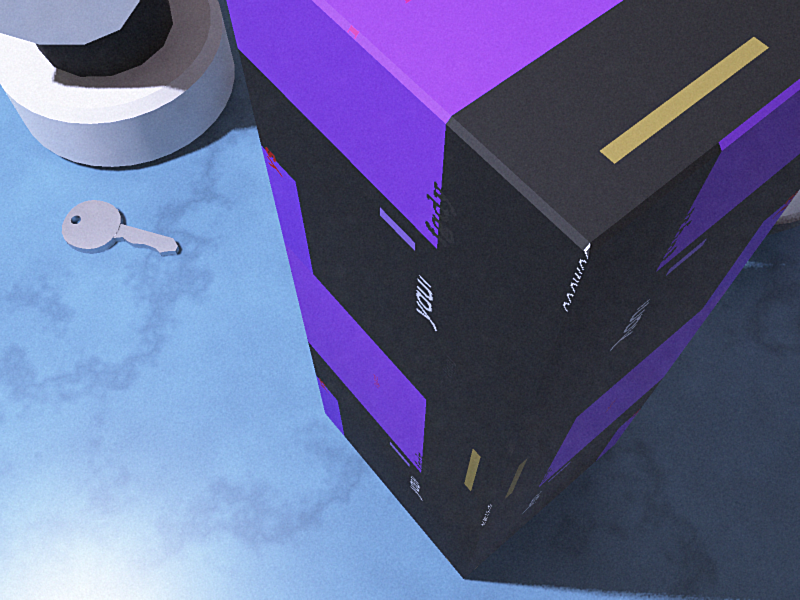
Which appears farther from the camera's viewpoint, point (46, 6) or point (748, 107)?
point (46, 6)

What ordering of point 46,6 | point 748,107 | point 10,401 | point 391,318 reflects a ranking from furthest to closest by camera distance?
point 10,401, point 46,6, point 391,318, point 748,107

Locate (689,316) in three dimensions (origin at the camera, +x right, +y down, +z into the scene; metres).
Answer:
(0.062, 0.004, 0.180)

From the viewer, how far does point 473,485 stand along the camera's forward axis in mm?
188

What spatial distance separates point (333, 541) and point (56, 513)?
9.3cm

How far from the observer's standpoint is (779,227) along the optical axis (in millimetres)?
299

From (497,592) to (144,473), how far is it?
0.408ft

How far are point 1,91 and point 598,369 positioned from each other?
0.32m

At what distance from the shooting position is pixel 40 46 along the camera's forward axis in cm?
32.1

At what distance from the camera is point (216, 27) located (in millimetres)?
338

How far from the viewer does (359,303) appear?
0.17 m

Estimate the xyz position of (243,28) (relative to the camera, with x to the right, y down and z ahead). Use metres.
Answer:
(-0.024, -0.042, 0.132)

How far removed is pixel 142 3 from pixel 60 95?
0.05 meters

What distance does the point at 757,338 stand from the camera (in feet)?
1.02

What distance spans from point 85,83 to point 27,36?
3.5 centimetres

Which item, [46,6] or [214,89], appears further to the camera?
[214,89]

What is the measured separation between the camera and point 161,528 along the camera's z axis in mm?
280

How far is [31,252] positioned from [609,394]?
9.49 inches

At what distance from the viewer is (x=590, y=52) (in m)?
0.10

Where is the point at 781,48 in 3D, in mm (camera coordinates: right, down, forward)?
(46, -30, 101)

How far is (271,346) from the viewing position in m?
0.31

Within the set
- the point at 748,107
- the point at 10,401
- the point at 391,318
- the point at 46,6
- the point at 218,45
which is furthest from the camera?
the point at 218,45

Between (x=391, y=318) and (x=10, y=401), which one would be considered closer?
(x=391, y=318)
